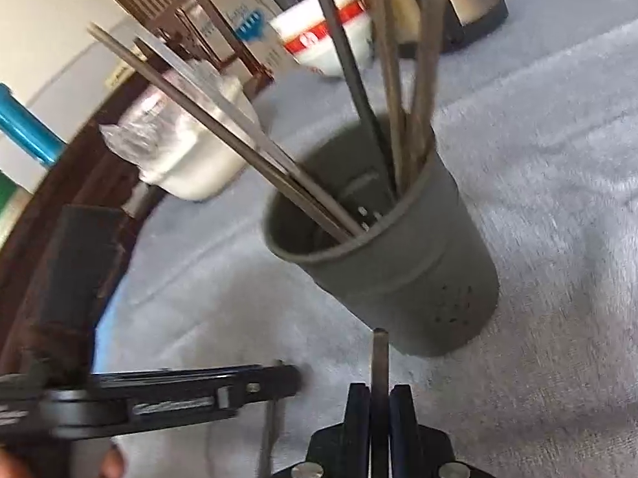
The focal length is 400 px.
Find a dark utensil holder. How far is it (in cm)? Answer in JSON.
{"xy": [419, 276], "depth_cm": 15.1}
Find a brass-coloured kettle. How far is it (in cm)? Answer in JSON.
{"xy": [477, 8], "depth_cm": 32.5}
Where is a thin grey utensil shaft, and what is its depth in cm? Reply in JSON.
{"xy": [254, 160], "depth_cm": 16.1}
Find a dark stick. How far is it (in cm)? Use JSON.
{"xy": [351, 72], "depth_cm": 15.3}
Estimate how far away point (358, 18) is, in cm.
37.9
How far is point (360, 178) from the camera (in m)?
0.188
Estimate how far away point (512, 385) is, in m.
0.175
